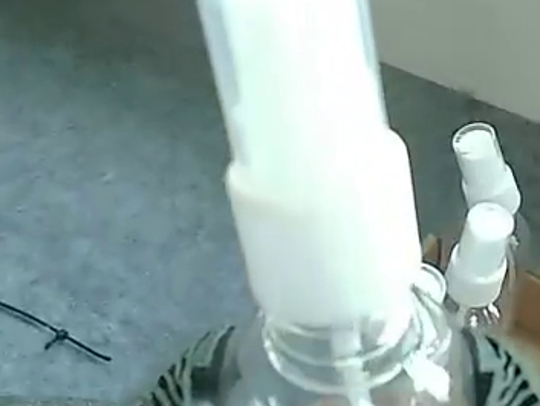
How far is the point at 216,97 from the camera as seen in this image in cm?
52.1

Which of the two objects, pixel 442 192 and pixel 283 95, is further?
pixel 442 192

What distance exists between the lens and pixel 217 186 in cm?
46.1

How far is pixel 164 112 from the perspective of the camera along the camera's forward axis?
516mm

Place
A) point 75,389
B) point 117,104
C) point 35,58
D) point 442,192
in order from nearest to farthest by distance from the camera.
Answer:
point 75,389 → point 442,192 → point 117,104 → point 35,58

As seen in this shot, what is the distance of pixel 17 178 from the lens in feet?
1.584

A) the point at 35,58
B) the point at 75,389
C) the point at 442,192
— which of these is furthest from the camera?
the point at 35,58

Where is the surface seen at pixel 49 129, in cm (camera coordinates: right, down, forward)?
(-15.2, -5.1, 51.3)

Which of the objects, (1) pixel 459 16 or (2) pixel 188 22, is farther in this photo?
(2) pixel 188 22

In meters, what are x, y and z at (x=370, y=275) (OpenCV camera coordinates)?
(0.014, 0.010, 0.092)

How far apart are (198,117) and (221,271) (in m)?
0.141

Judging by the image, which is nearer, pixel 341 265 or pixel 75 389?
pixel 341 265

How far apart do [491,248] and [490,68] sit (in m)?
0.280

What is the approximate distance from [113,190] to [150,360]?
5.23 inches

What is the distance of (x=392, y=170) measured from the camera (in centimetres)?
9.0

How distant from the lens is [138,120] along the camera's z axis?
20.13 inches

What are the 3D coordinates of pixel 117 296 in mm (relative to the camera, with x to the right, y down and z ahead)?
(-86, 53, 410)

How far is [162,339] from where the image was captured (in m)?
0.386

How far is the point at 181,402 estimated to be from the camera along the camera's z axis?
0.104m

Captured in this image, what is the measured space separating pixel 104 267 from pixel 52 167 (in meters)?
0.099

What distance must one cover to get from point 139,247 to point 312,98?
357mm

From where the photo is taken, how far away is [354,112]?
0.291 ft
